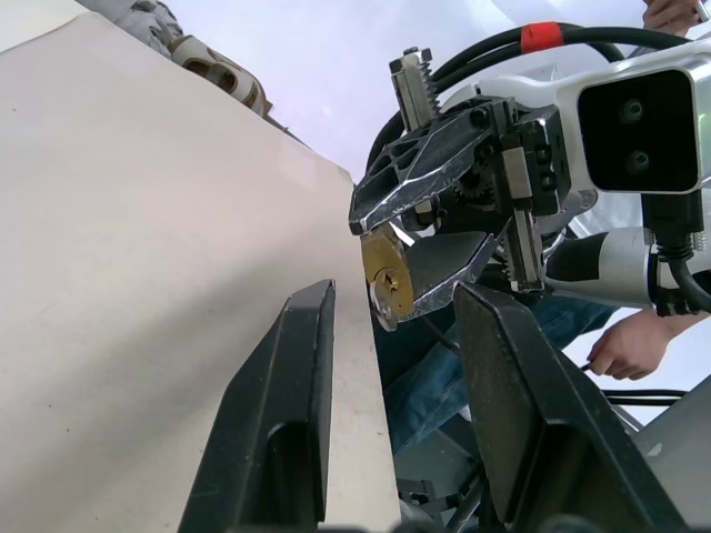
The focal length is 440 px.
Prompt: Checking: how far is the point at x=277, y=258 from my camera right now?
Response: 0.358 m

Prompt: Checking: how far is the point at x=48, y=331 from my camera right now?
Response: 0.206 m

Prompt: Checking: how far is the point at x=192, y=253 from my camera right now?
Response: 0.302 m

Prompt: Checking: how far is the point at x=191, y=408 from my camera right now?
Response: 0.225 m

Prompt: Checking: how far is the point at x=506, y=97 from my camera right now?
Response: 0.166 m

